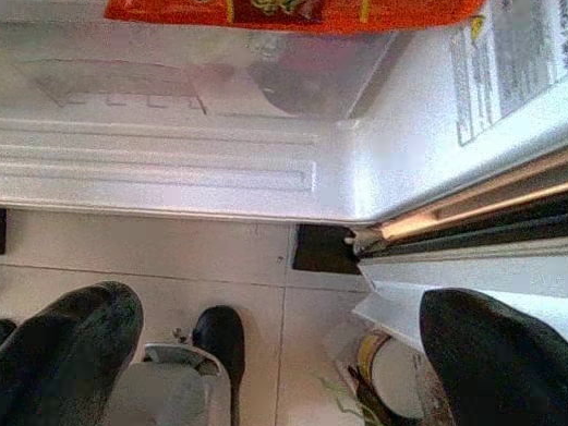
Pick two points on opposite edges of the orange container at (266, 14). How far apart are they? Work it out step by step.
True span: about 20.5 cm
Opposite edges: (106, 14), (470, 14)
Span in the image = 470 - 106 = 364 px
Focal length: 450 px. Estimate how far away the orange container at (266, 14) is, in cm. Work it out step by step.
Depth = focal length * true span / span in the image = 450 * 20.5 / 364 = 25.3 cm
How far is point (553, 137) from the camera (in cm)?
18.8
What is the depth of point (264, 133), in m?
0.561
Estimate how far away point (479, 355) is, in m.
0.080
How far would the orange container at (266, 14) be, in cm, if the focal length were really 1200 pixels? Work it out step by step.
Depth = focal length * true span / span in the image = 1200 * 20.5 / 364 = 67.6 cm
